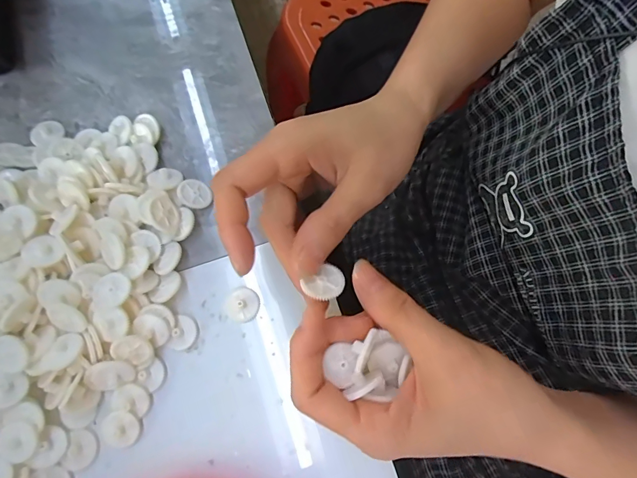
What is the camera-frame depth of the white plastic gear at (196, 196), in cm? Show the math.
Opposite edges: (176, 194), (212, 194)
Actual size across the line of sight ≈ 2.4 cm
Size in pixels = 212 − 176 = 36 px
Focal length ≈ 400 px
Distance from the camera = focal length × actual size / size in pixels = 400 × 2.4 / 36 = 26.7 cm
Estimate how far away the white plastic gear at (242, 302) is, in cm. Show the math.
Opposite edges: (242, 286), (242, 323)
Actual size across the line of sight ≈ 2.3 cm
Size in pixels = 323 − 286 = 37 px
Distance from the camera = focal length × actual size / size in pixels = 400 × 2.3 / 37 = 24.9 cm
